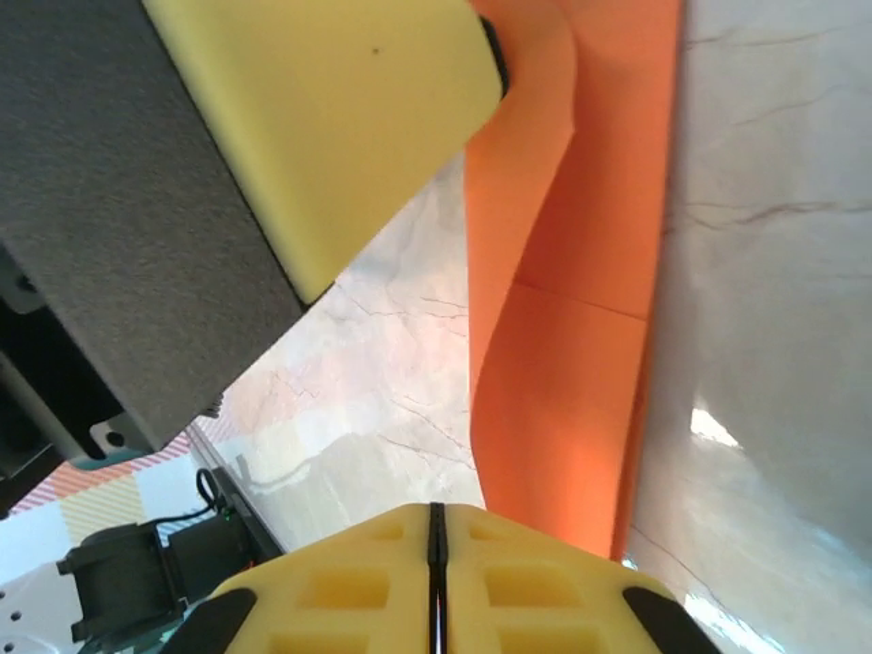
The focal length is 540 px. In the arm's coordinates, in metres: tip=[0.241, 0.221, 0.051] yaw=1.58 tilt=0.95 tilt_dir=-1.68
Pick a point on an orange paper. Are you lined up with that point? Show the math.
Orange paper: pixel (567, 162)
Spot straight below the gripper: (584, 455)
Gap right in the picture ~ -0.009 m
Gap up in the picture ~ 0.059 m
Picture right, in the arm's axes = (cos(yaw), sin(yaw)) = (cos(1.58), sin(1.58)) = (-0.009, 1.000)
Picture up, in the arm's axes = (-sin(yaw), cos(yaw)) = (-1.000, -0.009)
Move = gap right * picture right + gap up * picture up = -0.009 * (-0.009, 1.000) + 0.059 * (-1.000, -0.009) = (-0.059, -0.010) m
Target = tip + move = (0.241, 0.221) + (-0.059, -0.010) = (0.182, 0.211) m
Length of the move = sqrt((-0.059)**2 + (-0.010)**2) = 0.060 m
Lined up (within 0.02 m)? 0.060 >= 0.02, so no
